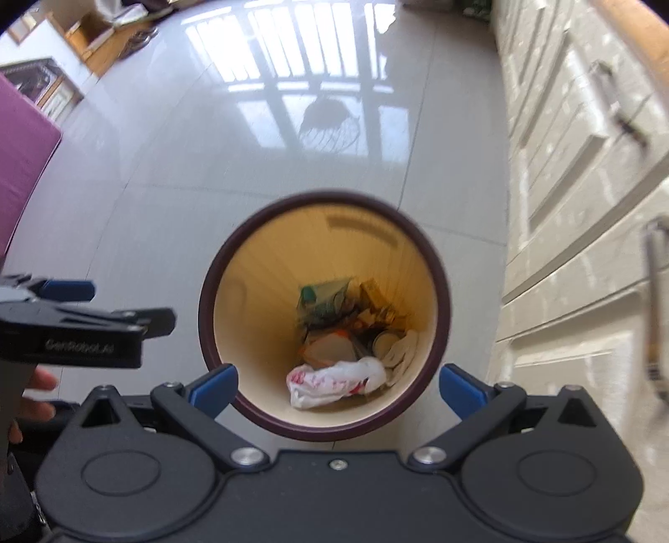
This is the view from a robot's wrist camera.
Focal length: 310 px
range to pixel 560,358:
22.1 cm
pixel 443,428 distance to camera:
46.2 cm
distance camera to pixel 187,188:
68.5 cm
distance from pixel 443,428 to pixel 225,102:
100.4 cm
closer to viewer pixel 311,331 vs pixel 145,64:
Pixel 311,331
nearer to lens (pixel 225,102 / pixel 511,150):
Pixel 511,150
